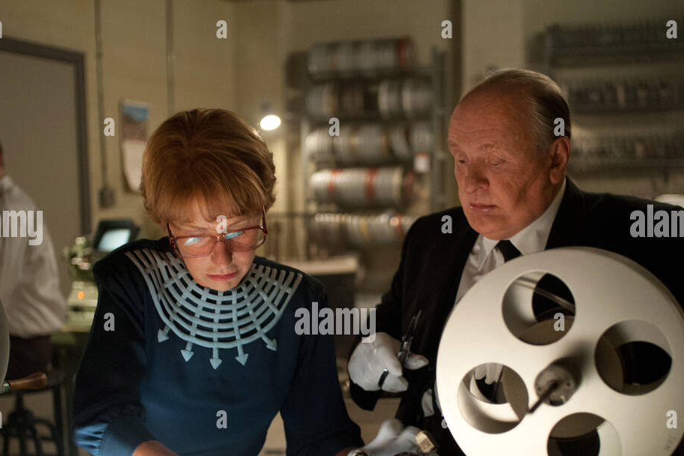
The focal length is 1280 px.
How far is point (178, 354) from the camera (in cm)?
199.8
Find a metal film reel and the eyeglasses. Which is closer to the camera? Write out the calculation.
Metal film reel: pixel (570, 372), depth: about 149.0 cm
Eyeglasses: pixel (211, 241), depth: about 187.1 cm
Comparison: 149.0 < 187.1
Closer: metal film reel
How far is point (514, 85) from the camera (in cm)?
194.1
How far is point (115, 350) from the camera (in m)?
1.915
